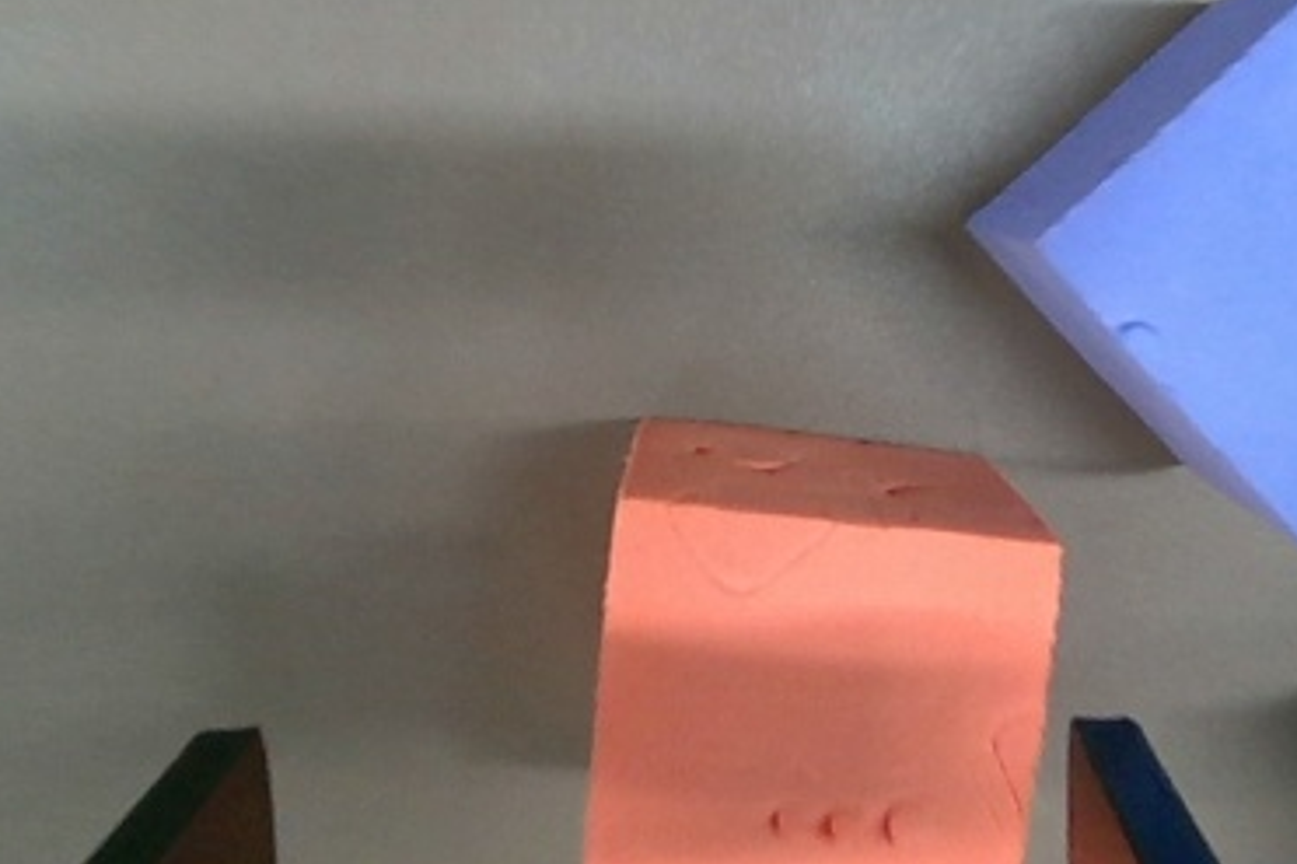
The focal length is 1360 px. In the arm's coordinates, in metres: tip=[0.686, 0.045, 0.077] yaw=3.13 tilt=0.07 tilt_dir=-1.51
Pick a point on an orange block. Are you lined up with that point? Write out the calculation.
Orange block: at (826, 603)
Where the gripper would land: (678, 696)
Error right in the picture ≈ 0.020 m
Error up in the picture ≈ 0.012 m
Picture right, in the arm's axes = (cos(yaw), sin(yaw)) = (cos(3.13), sin(3.13)) = (-1.000, 0.012)
Picture up, in the arm's axes = (-sin(yaw), cos(yaw)) = (-0.012, -1.000)
Move = error right × picture right + error up × picture up = 0.020 × (-1.000, 0.012) + 0.012 × (-0.012, -1.000) = (-0.020, -0.012) m
Target = tip + move = (0.686, 0.045) + (-0.020, -0.012) = (0.666, 0.033) m
Distance to move = √((-0.020)² + (-0.012)²) = 0.023 m
Lined up (within 0.02 m)? 0.023 ≥ 0.02, so no
